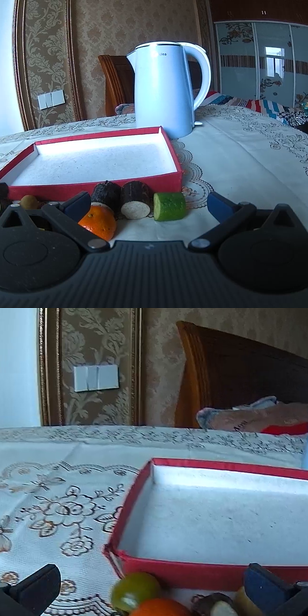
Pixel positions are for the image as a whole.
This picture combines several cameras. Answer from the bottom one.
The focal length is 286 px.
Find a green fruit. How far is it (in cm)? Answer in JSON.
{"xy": [135, 589], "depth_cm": 17.8}
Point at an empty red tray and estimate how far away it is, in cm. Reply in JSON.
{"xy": [193, 572], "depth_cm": 19.5}
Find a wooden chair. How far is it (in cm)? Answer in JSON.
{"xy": [232, 371], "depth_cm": 131.0}
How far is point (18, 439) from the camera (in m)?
0.569
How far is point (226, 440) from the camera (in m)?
0.584
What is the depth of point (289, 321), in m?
1.731
